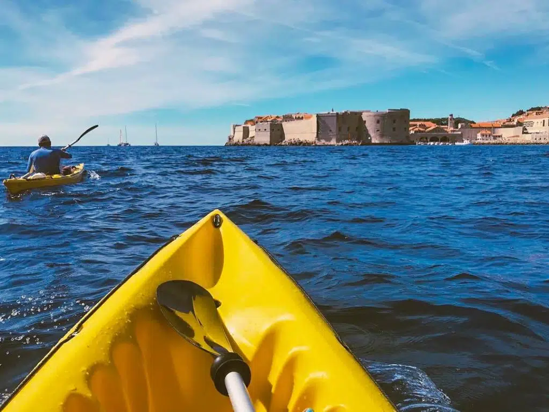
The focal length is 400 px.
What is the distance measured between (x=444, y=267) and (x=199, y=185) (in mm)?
9439

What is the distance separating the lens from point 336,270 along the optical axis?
4.26 m

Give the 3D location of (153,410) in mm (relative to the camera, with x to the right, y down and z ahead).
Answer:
(-524, 882, 1743)

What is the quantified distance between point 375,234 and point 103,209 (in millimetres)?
5545

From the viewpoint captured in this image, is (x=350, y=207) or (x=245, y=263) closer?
(x=245, y=263)

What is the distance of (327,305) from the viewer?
339 centimetres

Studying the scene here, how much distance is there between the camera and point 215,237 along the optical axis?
104 inches

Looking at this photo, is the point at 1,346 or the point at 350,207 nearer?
the point at 1,346

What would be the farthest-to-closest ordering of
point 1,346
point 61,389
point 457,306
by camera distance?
point 457,306
point 1,346
point 61,389

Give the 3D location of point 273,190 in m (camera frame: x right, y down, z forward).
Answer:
(-0.02, -0.42, 10.98)

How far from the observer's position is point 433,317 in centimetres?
314

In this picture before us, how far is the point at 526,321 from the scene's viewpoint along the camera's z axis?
9.91 feet

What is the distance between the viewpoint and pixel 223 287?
7.69 feet

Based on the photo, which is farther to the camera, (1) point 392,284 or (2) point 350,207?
(2) point 350,207

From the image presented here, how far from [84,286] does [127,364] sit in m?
2.44

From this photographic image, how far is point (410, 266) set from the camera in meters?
4.33

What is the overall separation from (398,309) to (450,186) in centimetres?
1034

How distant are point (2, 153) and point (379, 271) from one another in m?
63.8

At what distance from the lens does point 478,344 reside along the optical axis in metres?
2.76

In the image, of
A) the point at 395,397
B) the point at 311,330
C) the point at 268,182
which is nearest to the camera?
the point at 311,330

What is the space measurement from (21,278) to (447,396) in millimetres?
3926

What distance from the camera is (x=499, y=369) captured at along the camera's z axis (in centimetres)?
246

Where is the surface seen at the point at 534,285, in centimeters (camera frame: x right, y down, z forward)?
(240, 73, 372)
